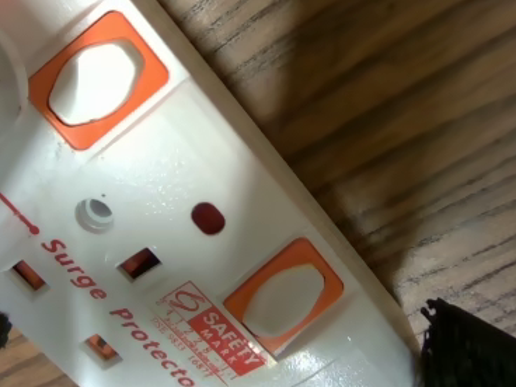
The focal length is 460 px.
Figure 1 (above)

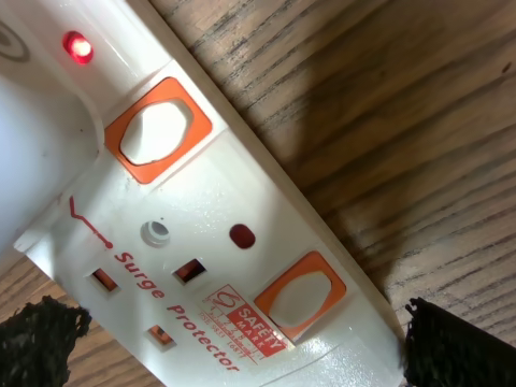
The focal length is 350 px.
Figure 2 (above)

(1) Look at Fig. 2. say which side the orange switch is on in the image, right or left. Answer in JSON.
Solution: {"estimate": "left"}
